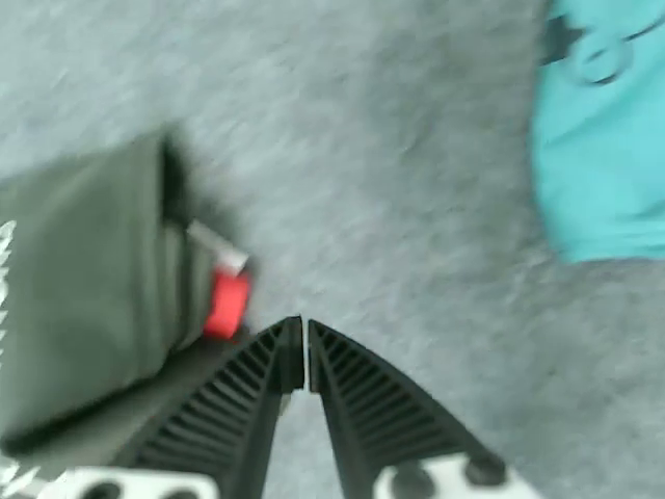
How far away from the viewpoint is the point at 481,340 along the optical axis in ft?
0.85

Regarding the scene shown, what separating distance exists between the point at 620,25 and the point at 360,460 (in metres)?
0.26

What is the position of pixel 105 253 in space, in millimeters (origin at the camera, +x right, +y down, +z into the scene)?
(-105, 1, 219)

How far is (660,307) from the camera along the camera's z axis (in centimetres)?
25.0

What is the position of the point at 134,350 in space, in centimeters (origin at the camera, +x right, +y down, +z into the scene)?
(-8.6, 4.4, 20.6)

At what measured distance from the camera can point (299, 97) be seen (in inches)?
10.25

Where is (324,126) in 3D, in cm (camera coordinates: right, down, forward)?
(-0.3, -6.9, 26.0)

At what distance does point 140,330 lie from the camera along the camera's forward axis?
0.692ft

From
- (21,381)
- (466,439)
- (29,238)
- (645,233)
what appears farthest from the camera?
(645,233)

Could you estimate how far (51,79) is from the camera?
0.895ft

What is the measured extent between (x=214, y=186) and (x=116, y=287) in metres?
0.08

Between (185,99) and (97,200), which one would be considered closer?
(97,200)

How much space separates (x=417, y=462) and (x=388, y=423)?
0.041 ft

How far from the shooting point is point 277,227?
267mm

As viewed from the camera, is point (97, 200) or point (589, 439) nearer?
point (97, 200)

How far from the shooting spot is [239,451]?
0.08 metres

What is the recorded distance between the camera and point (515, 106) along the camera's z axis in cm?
25.0

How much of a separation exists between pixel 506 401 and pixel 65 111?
0.30 meters

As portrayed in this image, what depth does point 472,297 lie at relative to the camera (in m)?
0.26

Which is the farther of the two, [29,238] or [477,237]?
[477,237]

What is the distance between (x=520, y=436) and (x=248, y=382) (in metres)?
0.21

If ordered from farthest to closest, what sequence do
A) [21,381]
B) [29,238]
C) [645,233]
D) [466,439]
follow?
[645,233]
[29,238]
[21,381]
[466,439]
